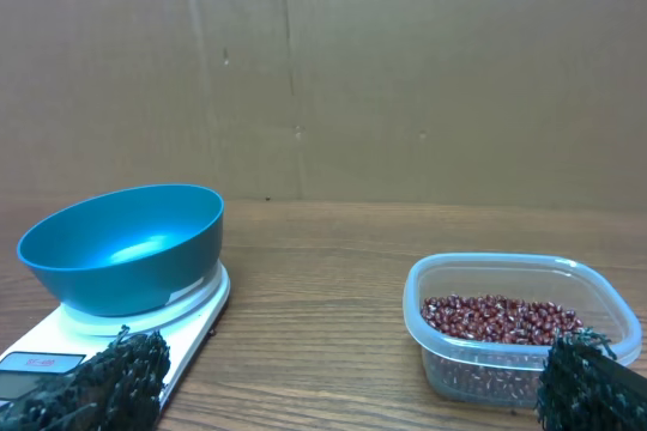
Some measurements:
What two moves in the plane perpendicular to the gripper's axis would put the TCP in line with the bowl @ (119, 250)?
left: 26.1 centimetres / down: 13.8 centimetres
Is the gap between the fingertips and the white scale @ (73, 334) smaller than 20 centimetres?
no
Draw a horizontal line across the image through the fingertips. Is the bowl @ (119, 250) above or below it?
above
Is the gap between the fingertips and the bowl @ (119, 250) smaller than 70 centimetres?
yes
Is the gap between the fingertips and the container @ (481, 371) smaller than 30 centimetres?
yes
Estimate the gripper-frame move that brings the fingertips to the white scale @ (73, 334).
left: 24.9 centimetres / down: 16.3 centimetres / forward: 18.7 centimetres
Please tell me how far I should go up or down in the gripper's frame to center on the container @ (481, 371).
down: 12.9 centimetres
